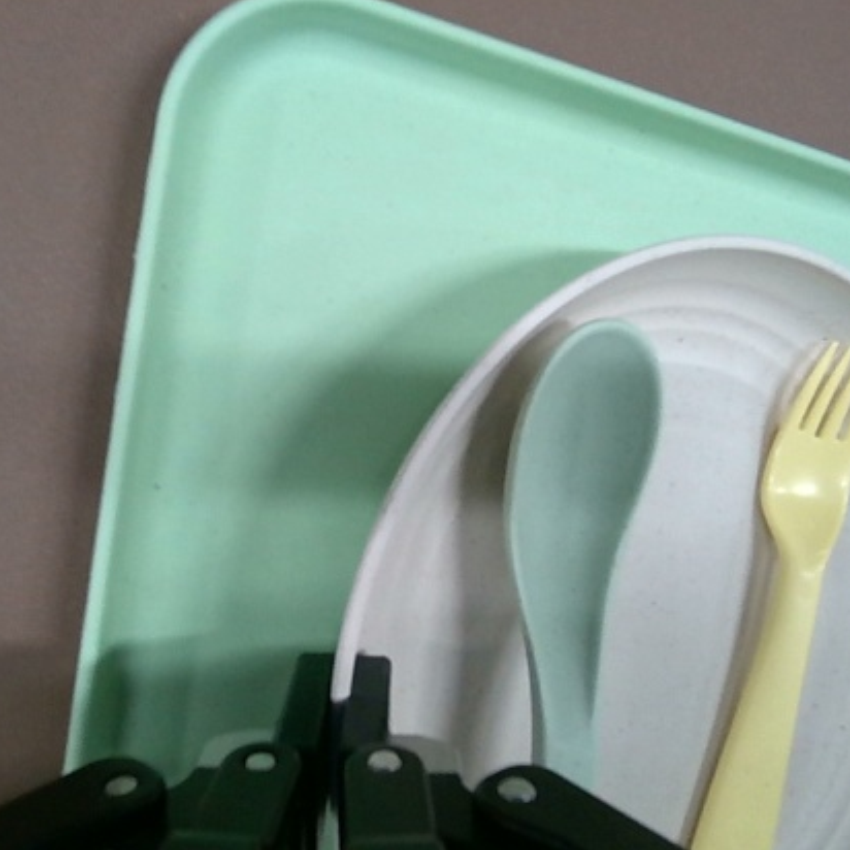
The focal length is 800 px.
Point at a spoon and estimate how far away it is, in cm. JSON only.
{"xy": [576, 508], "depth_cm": 15.6}
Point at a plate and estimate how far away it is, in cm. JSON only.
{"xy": [675, 611], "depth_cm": 18.3}
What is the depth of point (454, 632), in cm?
16.6
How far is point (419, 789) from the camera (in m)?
0.114
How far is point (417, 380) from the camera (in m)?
0.179
